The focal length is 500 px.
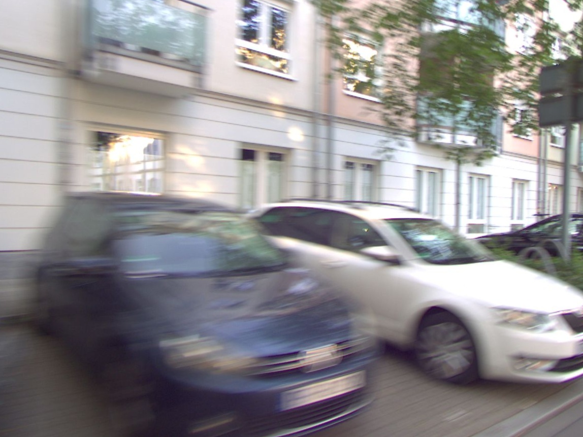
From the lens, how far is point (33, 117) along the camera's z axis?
758 cm

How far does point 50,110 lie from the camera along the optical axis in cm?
772

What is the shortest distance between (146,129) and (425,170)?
27.3ft

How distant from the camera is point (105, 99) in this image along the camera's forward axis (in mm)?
8260

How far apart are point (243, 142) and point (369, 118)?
3762mm

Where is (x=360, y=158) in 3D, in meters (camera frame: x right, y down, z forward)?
(1.71, -1.45, 12.46)

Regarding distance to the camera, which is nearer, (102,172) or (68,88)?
(68,88)

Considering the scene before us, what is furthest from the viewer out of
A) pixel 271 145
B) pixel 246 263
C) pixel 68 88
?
pixel 271 145

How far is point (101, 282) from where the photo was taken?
11.7ft

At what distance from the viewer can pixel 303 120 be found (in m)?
11.0

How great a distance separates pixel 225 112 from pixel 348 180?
3.88 metres

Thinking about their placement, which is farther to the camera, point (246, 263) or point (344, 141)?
point (344, 141)

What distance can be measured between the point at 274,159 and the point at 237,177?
1021 millimetres

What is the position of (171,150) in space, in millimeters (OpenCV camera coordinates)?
(-2149, -1176, 9046)

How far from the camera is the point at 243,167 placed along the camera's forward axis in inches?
406

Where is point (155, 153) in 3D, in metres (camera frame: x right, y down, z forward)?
(-2.44, -1.13, 9.05)

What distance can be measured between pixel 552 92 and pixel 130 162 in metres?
8.50

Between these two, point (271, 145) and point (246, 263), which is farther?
point (271, 145)

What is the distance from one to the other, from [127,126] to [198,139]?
129 centimetres

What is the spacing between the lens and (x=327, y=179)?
11515 millimetres

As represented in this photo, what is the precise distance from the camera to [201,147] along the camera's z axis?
943cm

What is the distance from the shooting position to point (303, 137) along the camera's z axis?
11021 mm

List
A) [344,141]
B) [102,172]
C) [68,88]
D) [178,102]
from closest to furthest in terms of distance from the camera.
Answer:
[68,88], [102,172], [178,102], [344,141]
